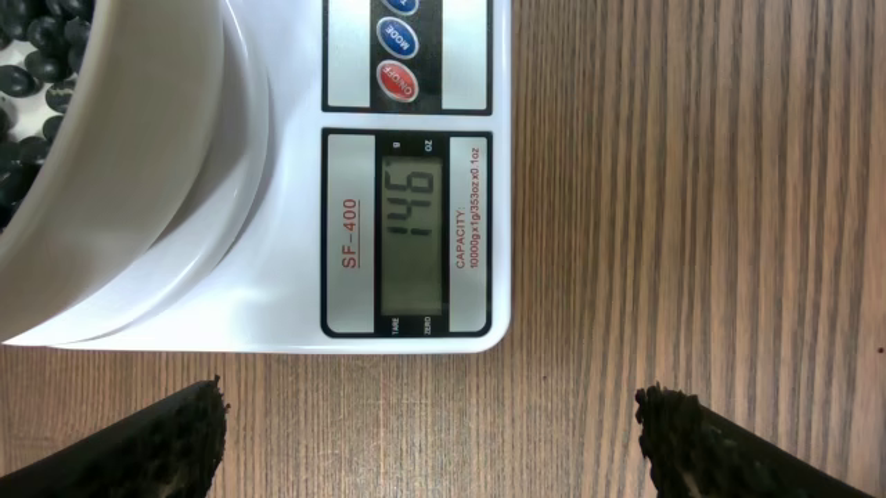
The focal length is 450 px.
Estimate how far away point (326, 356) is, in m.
0.168
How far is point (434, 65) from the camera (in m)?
0.148
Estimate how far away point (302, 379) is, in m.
0.169
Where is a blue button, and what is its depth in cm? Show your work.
Pixel: (398, 39)
Edge pixels: (386, 49), (409, 26)
Size in pixels = √((409 - 386)² + (49 - 26)²) = 33 px
Physical size ≈ 1.1 cm
Distance from the camera = focal length · physical size / size in pixels = 450 · 1.1 / 33 = 15.0 cm
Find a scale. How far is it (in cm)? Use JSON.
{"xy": [330, 251], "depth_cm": 14.6}
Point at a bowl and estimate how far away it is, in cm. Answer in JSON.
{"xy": [118, 173], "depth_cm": 7.8}
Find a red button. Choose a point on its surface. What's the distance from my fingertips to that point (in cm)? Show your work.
Where the fingertips would meet: pixel (440, 409), depth ≈ 9.5 cm
Red button: pixel (398, 82), depth ≈ 14.7 cm
Ahead = object depth - fingertip depth = 14.7 - 9.5 = 5.2 cm
Right of the fingertips ≈ -1.4 cm
Down from the fingertips ≈ -8.9 cm
Distance = √(ahead² + right² + down²) = √(5.2² + (-1.4)² + (-8.9)²) = 10.4 cm
